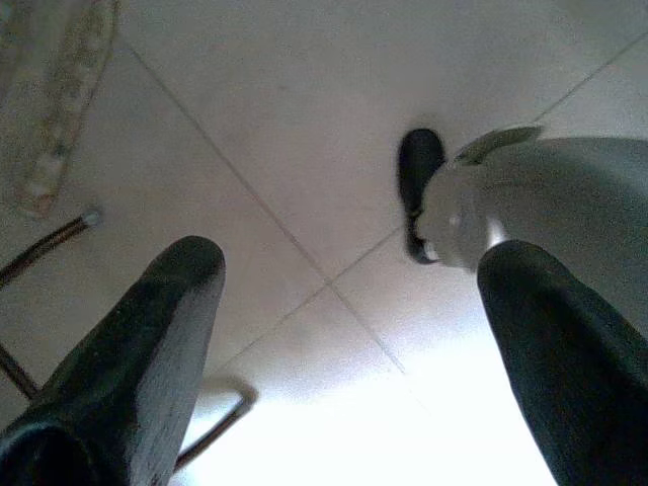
In terms of distance to the camera, between the tiled floor near x=304, y=122 and the point at x=170, y=332 the larger belongs to the tiled floor near x=304, y=122.
The straight-line distance between the point at x=422, y=413 and the tiled floor near x=304, y=122 is 48.4 centimetres.
The photo places the point at x=422, y=413 at a depth of 65.1 centimetres.
For the point at x=168, y=401 versus the point at x=452, y=302, the deeper object is the point at x=452, y=302.
